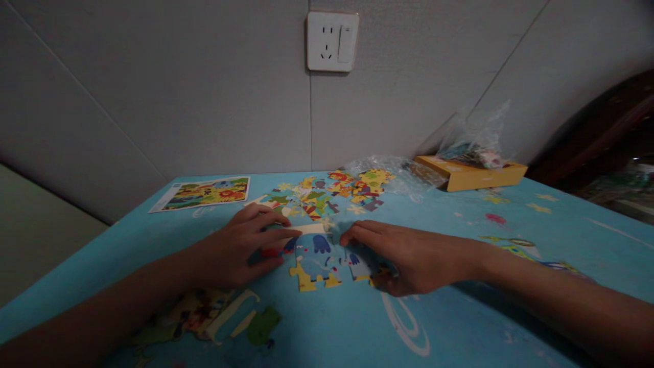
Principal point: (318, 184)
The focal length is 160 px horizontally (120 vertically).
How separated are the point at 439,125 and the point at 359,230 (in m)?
0.438

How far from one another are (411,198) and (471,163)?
7.88 inches

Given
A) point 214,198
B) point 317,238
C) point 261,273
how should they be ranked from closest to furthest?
point 261,273 → point 317,238 → point 214,198

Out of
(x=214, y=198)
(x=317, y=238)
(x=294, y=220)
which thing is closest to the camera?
(x=317, y=238)

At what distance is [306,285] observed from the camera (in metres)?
0.195

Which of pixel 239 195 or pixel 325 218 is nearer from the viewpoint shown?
pixel 325 218

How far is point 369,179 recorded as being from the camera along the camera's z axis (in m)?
0.395

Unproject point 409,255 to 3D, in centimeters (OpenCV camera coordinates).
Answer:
(9.5, 9.9, 16.5)

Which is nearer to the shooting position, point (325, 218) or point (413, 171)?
point (325, 218)

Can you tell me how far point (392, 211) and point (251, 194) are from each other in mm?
312

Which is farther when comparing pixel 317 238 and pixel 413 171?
pixel 413 171

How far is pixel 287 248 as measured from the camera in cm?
24.1

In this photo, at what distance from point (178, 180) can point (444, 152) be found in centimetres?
71.6

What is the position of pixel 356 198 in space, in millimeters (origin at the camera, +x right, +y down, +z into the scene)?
(84, 46, 352)

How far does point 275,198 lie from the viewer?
13.78 inches

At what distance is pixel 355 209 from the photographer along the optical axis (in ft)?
1.055

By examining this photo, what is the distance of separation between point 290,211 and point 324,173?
19.9 centimetres

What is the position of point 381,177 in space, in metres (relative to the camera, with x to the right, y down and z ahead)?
(0.159, -0.020, 0.401)

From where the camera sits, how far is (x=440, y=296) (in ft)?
0.615

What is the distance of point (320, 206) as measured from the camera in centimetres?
32.7

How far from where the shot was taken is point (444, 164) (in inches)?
15.72

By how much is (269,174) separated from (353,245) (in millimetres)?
336

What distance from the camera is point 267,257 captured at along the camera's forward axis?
0.732 feet
